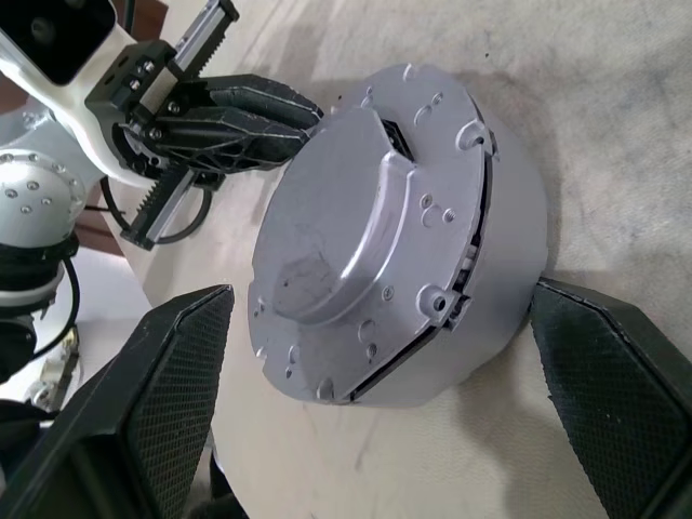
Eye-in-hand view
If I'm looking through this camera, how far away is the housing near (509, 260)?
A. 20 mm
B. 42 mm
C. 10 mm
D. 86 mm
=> D. 86 mm
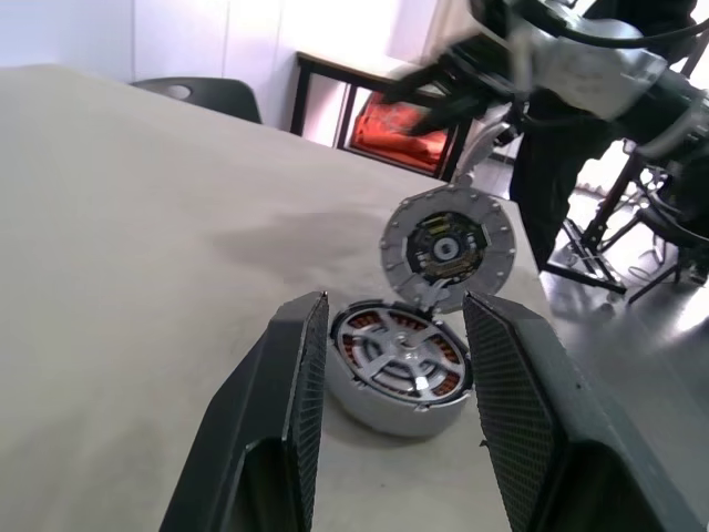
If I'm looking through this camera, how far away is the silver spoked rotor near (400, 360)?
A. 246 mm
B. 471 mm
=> A. 246 mm
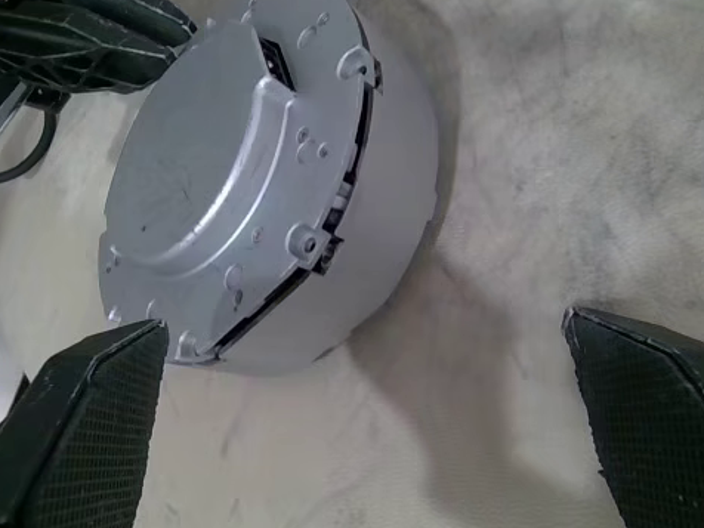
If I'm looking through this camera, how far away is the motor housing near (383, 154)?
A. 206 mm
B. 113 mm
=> B. 113 mm
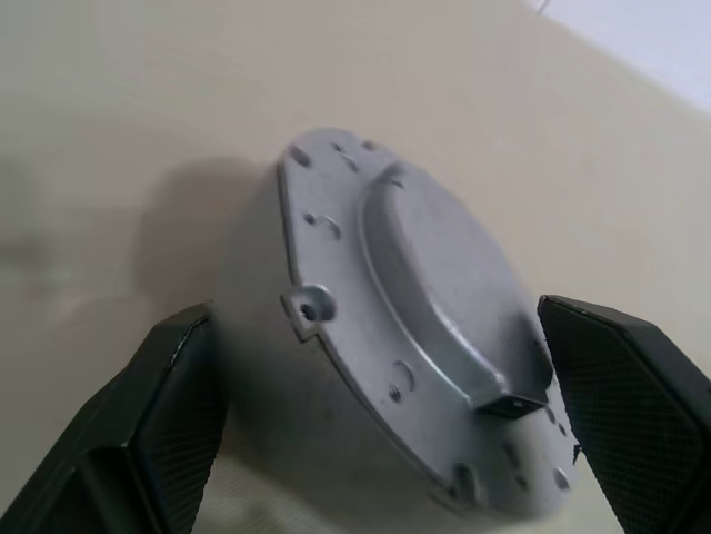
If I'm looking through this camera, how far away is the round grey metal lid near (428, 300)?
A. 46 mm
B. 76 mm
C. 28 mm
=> B. 76 mm
